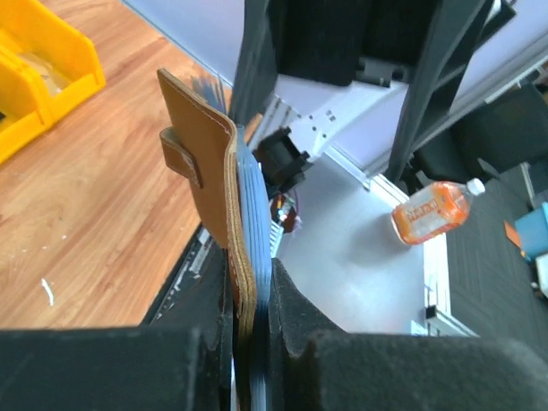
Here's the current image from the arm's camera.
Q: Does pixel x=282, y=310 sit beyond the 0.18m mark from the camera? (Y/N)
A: N
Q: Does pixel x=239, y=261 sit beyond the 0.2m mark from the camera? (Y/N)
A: N
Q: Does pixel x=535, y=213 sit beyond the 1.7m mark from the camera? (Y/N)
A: Y
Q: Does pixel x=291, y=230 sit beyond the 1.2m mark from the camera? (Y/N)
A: N
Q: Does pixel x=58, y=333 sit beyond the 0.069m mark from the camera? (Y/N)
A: N
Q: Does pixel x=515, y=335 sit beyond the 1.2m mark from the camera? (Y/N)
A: Y
